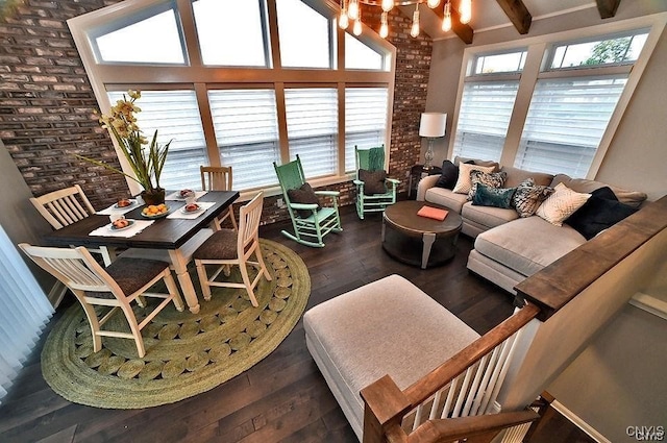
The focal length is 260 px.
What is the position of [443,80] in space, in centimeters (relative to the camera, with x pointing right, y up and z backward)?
(178, 228, -418)

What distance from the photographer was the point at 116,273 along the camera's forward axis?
1930 millimetres

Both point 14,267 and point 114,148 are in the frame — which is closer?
point 14,267

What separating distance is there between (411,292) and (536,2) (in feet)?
11.8

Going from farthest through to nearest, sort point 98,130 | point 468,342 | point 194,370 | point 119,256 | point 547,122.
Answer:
point 547,122
point 98,130
point 119,256
point 194,370
point 468,342

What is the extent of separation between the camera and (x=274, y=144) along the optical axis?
3.56 meters

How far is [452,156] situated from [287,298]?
366 cm

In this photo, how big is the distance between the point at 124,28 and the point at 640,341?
5.61m

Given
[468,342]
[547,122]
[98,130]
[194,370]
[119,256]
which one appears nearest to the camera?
[468,342]

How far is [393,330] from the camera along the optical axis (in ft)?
4.89

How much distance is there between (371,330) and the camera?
4.91 ft

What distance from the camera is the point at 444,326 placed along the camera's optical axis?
4.94 ft

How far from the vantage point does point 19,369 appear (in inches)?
71.7

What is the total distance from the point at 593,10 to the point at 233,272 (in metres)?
4.58

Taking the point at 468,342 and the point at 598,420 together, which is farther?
the point at 598,420

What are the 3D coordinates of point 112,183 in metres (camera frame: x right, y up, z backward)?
(-2.37, 0.40, -2.76)

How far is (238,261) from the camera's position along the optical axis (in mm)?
2150

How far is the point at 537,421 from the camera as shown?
1.92 m

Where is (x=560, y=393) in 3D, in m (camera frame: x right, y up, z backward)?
(2.29, -1.74, -2.61)

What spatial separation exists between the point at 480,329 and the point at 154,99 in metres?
3.85

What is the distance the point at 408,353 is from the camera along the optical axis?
1.36 metres

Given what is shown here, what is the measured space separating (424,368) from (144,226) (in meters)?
2.21

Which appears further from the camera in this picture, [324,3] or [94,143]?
[324,3]
